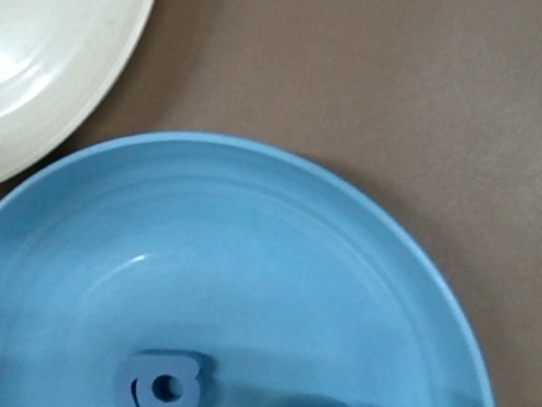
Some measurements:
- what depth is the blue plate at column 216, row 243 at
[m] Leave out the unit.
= 0.214
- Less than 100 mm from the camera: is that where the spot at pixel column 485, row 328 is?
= no
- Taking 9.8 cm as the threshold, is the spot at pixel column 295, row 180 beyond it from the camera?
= yes
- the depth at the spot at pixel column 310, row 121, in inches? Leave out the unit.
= 8.5
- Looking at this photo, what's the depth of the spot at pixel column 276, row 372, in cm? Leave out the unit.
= 21.3
